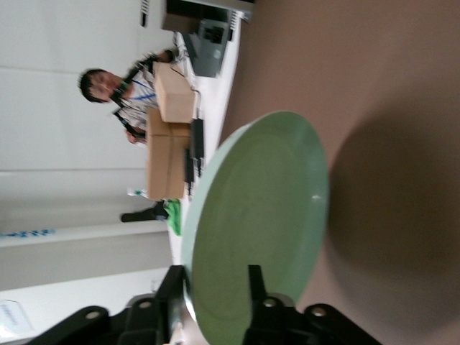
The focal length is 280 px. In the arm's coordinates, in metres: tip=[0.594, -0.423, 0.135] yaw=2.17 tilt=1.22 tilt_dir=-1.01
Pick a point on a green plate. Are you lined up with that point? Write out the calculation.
Green plate: at (257, 211)
Where the gripper would land if it went straight down: (388, 250)
Offset right in the picture ≈ -0.038 m
Offset up in the picture ≈ 0.032 m
Picture right, in the arm's axes = (cos(yaw), sin(yaw)) = (cos(2.17), sin(2.17)) = (-0.564, 0.826)
Picture up, in the arm's axes = (-sin(yaw), cos(yaw)) = (-0.826, -0.564)
Move = offset right × picture right + offset up × picture up = -0.038 × (-0.564, 0.826) + 0.032 × (-0.826, -0.564) = (-0.005, -0.049) m
Target = tip + move = (0.594, -0.423) + (-0.005, -0.049) = (0.589, -0.472) m
Distance to move = √((-0.005)² + (-0.049)²) = 0.049 m
Lined up (within 0.02 m)? 0.049 ≥ 0.02, so no
